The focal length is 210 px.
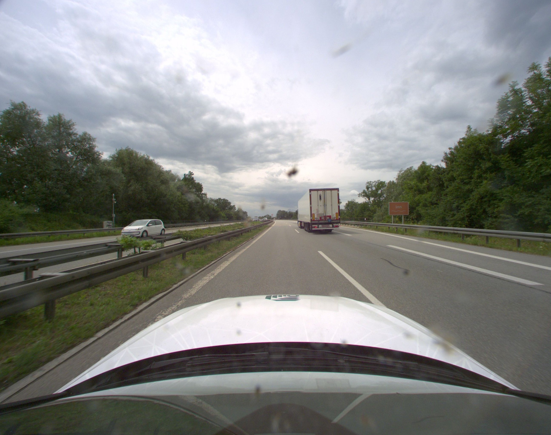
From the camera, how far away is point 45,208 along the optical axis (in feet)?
76.0

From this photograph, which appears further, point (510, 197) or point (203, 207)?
point (203, 207)

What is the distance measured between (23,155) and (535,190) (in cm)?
4263

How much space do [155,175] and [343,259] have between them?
38.7 m

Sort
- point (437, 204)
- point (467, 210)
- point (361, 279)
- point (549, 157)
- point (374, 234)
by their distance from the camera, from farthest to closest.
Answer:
point (437, 204) → point (374, 234) → point (467, 210) → point (549, 157) → point (361, 279)

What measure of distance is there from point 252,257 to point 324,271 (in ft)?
11.2

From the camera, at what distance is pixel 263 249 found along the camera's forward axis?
10681mm

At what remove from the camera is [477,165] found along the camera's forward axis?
14.4 m

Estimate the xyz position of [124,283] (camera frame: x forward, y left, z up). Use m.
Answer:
(4.67, 3.34, -1.44)

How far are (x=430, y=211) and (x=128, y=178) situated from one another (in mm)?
41980

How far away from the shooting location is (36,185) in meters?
22.7

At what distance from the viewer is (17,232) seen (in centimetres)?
1689

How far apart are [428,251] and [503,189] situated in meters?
9.09

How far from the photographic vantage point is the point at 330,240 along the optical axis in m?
14.0

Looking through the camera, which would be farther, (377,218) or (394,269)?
(377,218)

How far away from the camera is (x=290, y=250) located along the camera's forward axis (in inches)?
397

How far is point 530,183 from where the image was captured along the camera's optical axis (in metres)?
11.1

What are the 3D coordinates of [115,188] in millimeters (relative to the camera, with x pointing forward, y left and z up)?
(32560, 24812, 4405)

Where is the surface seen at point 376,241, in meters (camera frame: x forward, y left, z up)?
(12.64, -6.24, -1.46)

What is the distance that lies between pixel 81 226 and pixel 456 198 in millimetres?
38384

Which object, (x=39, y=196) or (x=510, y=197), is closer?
(x=510, y=197)

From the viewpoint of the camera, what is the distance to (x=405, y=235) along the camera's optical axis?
15.6m

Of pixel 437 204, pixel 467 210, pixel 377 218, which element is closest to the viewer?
pixel 467 210
